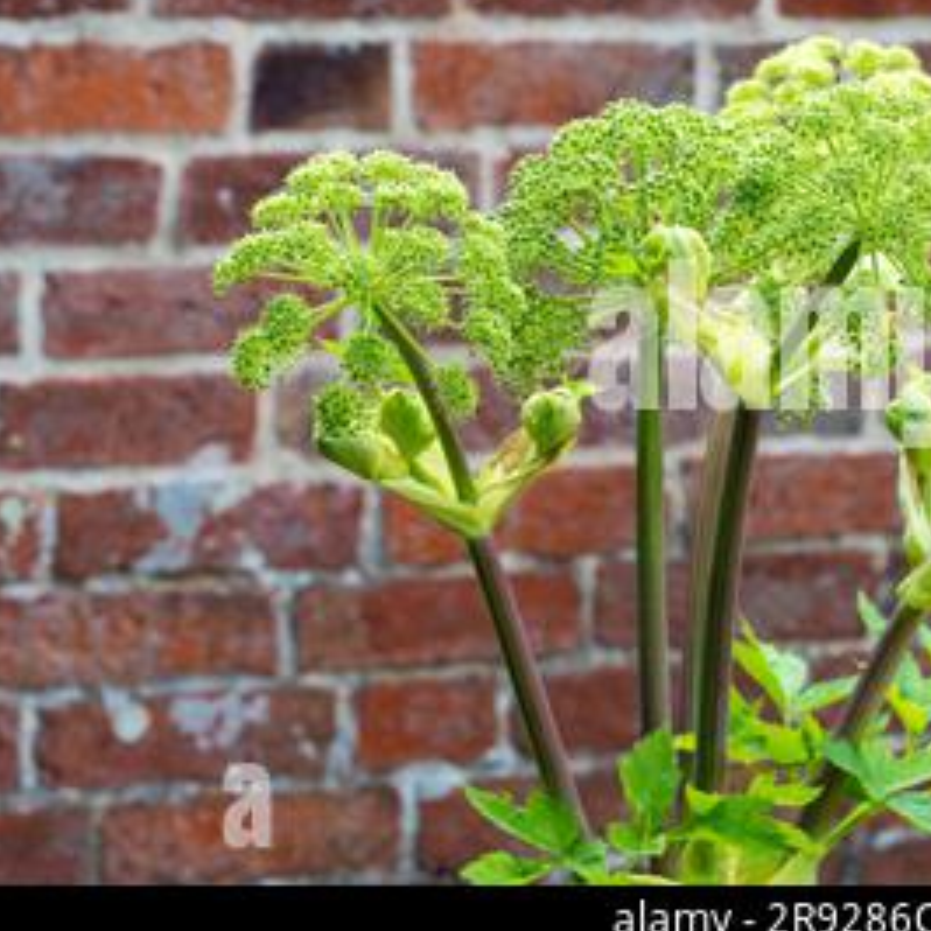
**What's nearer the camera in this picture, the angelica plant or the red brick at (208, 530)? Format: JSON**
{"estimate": "angelica plant"}

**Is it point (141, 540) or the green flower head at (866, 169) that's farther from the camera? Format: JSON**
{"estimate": "point (141, 540)"}

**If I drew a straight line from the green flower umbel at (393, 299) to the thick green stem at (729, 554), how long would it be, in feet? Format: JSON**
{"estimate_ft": 0.7}

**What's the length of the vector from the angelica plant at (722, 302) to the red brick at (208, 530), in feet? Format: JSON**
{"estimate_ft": 4.1}

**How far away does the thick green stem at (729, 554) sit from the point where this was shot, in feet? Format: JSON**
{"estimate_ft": 6.9}

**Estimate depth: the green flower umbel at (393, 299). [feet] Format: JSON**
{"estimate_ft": 6.5}

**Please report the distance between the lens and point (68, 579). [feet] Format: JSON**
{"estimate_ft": 10.9}

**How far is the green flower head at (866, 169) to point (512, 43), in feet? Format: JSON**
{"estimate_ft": 4.5}

